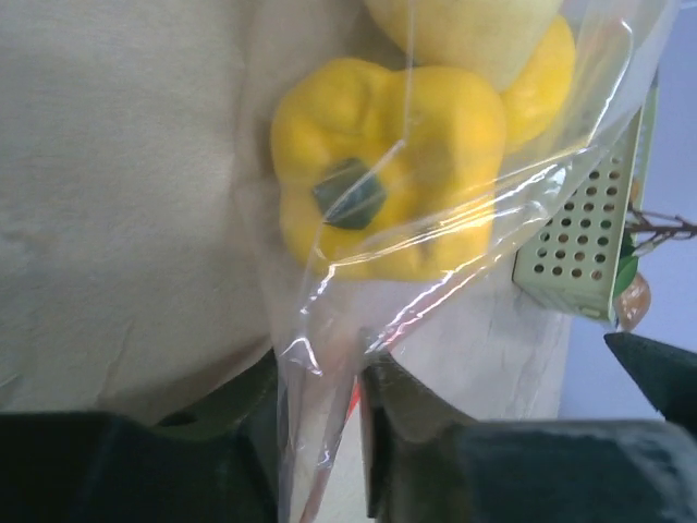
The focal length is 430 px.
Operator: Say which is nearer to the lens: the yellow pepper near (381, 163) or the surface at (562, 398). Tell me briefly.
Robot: The yellow pepper near (381, 163) is closer to the camera.
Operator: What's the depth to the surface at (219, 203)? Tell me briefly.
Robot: 13.0 centimeters, roughly.
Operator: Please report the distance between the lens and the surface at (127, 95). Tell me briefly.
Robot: Roughly 10.4 centimeters from the viewpoint.
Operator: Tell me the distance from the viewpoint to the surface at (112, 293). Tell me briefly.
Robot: Roughly 10.7 centimeters from the viewpoint.
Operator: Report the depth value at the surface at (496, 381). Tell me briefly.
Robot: It's about 39.6 centimeters away.
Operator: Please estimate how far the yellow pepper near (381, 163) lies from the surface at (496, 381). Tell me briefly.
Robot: Best guess: 33.8 centimeters.
